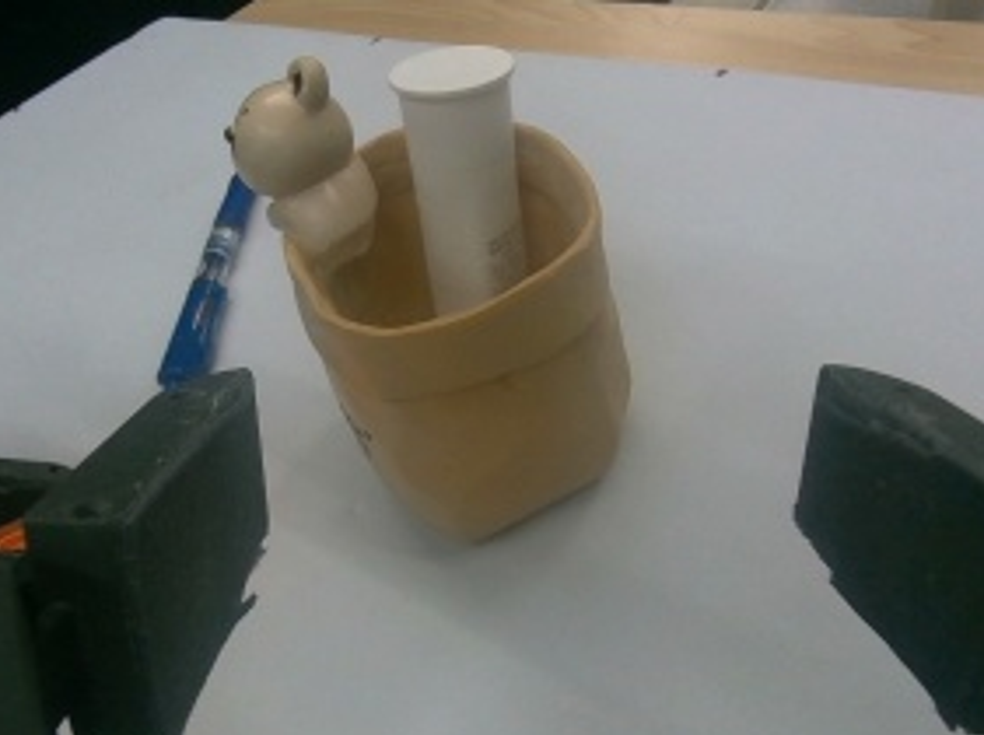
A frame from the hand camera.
To list the small bear-shaped charm at (292, 138) after the white tube at (449, 82) when naming things across the image from one edge to the other, which edge, right or left, do you begin at?
right
If y coordinates were measured upward from the bottom edge of the photo, which of the small bear-shaped charm at (292, 138) or the tan pouch at (481, 393) would have the larger y?
the small bear-shaped charm
Suppose wrapping paper unrolled sideways across the frame reached the small bear-shaped charm at (292, 138) first and the tan pouch at (481, 393) second. Which edge, left or right, did it start at?
left
